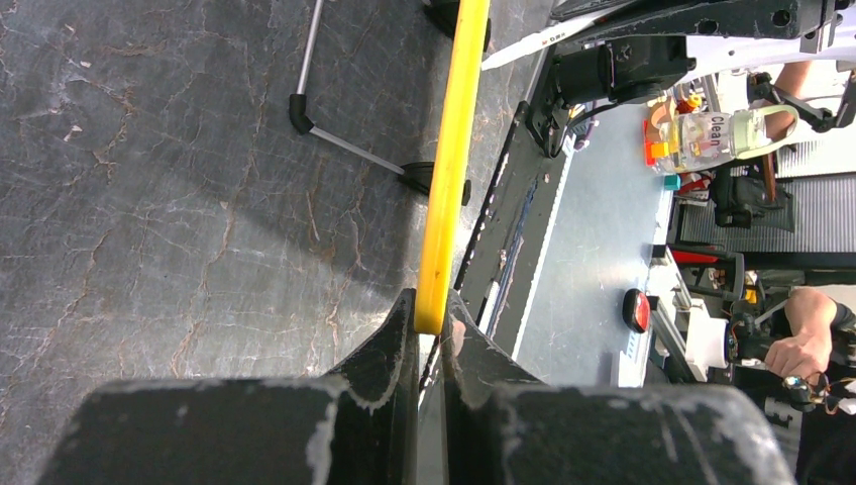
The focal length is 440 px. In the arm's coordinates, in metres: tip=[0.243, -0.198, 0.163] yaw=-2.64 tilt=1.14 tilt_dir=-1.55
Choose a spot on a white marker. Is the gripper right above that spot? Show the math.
White marker: pixel (557, 32)
Going straight down, the gripper lands at: (241, 285)
Offset right in the picture ~ 0.124 m
Offset up in the picture ~ 0.149 m
Picture right, in the arm's axes = (cos(yaw), sin(yaw)) = (cos(-2.64), sin(-2.64)) = (-0.877, -0.481)
Picture up, in the arm's axes = (-sin(yaw), cos(yaw)) = (0.481, -0.877)
Move = offset right * picture right + offset up * picture up = 0.124 * (-0.877, -0.481) + 0.149 * (0.481, -0.877) = (-0.037, -0.190) m
Goal = tip + move = (0.243, -0.198) + (-0.037, -0.190) = (0.206, -0.388) m
Distance to move = sqrt((-0.037)**2 + (-0.190)**2) = 0.194 m
Lined up (within 0.02 m)? 0.194 >= 0.02, so no
